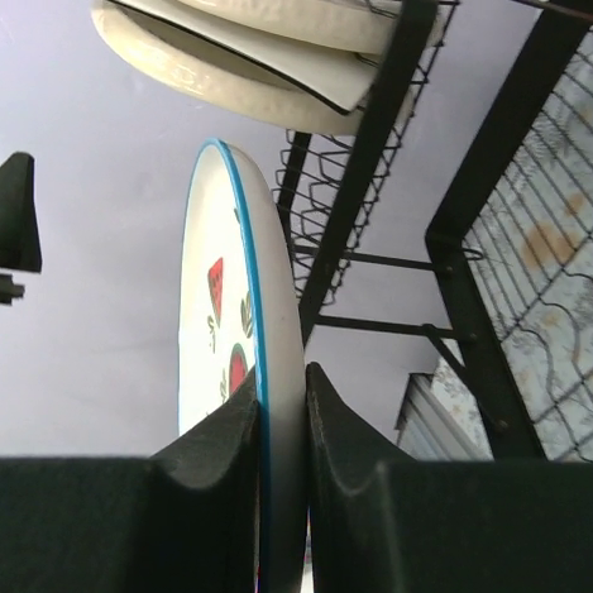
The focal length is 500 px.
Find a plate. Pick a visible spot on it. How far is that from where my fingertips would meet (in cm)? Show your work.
Where the fingertips would meet: pixel (286, 373), depth ≈ 14.9 cm
Plate: pixel (196, 68), depth ≈ 24.8 cm
Forward = object depth − fingertip depth = 24.8 − 14.9 = 9.9 cm
Right of the fingertips ≈ -4.6 cm
Down from the fingertips ≈ -14.0 cm
Distance = √(forward² + right² + down²) = √(9.9² + (-4.6)² + (-14.0)²) = 17.8 cm
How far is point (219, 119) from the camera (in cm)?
56.3
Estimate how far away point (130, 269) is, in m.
0.621
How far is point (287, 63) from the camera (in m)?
0.235
